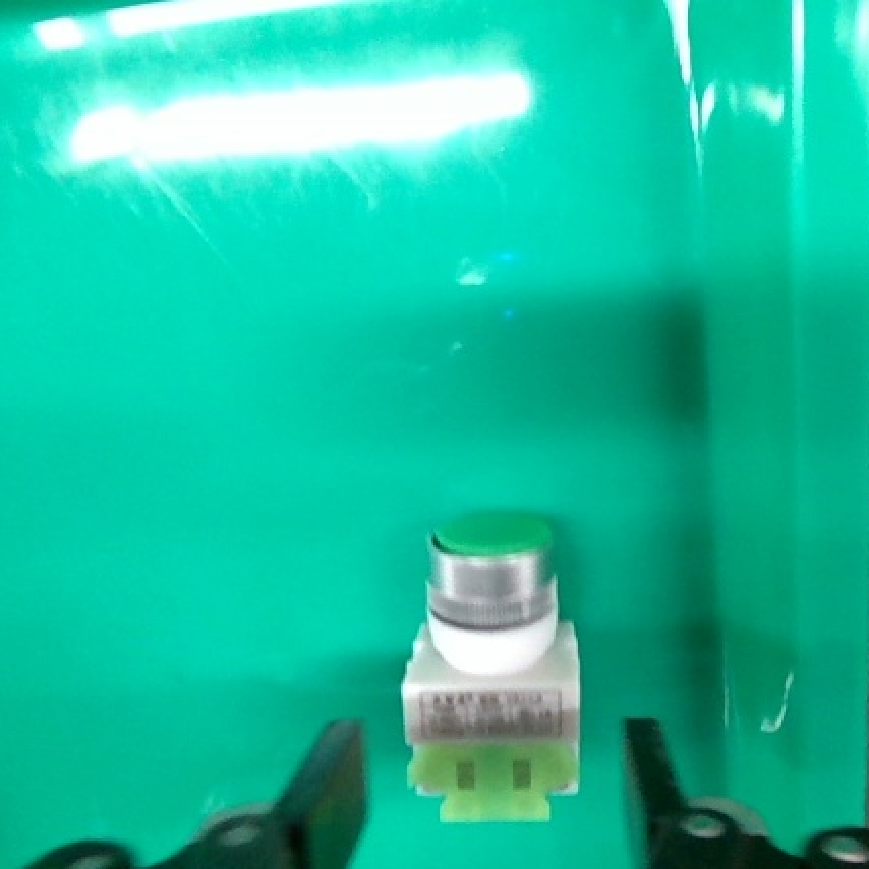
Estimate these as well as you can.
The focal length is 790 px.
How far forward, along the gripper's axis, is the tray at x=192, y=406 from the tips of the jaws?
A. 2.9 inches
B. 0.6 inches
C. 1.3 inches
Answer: B
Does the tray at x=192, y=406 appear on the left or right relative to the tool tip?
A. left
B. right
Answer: A
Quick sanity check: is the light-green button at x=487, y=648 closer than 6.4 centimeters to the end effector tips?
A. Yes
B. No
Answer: A
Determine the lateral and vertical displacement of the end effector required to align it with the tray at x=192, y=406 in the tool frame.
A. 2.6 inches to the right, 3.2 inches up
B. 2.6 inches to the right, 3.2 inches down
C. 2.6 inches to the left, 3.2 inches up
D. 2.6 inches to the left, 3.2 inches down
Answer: C
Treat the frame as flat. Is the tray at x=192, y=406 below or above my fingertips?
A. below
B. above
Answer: B
